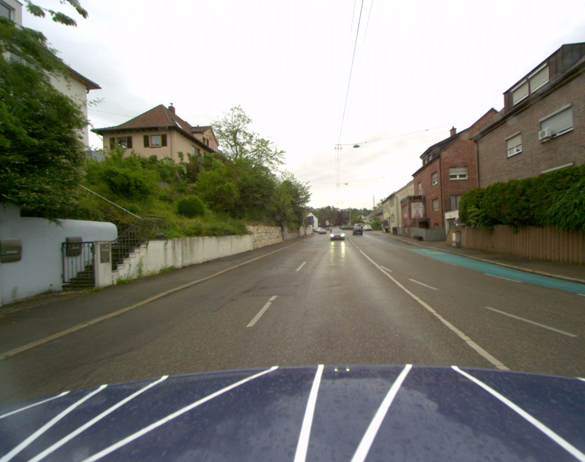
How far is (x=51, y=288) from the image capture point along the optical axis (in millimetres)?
8505

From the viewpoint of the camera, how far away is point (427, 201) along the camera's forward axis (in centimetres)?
2929

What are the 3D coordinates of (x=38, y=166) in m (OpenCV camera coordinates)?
(-6.47, -1.65, 7.57)

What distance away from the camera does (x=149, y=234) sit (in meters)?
12.1

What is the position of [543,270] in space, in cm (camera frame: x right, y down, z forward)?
(987, 155, 909)

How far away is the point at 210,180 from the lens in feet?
62.4

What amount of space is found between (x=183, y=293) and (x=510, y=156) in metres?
20.0

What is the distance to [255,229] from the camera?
942 inches

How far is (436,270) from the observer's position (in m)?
10.2

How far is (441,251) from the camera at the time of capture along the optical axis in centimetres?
1674

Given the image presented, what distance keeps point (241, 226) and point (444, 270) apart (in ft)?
46.7

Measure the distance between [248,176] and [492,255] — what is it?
20.6 m

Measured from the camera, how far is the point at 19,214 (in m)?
8.06

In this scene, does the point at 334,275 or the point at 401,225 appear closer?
the point at 334,275

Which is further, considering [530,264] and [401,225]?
[401,225]

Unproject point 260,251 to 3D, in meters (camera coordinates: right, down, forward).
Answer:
(-2.41, 1.68, 21.64)

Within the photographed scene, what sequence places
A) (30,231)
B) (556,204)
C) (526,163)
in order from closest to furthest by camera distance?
(30,231), (556,204), (526,163)

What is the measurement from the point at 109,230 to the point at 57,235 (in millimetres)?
1790

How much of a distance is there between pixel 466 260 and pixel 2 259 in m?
17.2

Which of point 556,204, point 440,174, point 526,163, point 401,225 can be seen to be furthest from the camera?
point 401,225

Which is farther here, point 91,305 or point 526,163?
point 526,163

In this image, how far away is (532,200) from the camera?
1026cm

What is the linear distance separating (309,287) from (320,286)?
320 mm
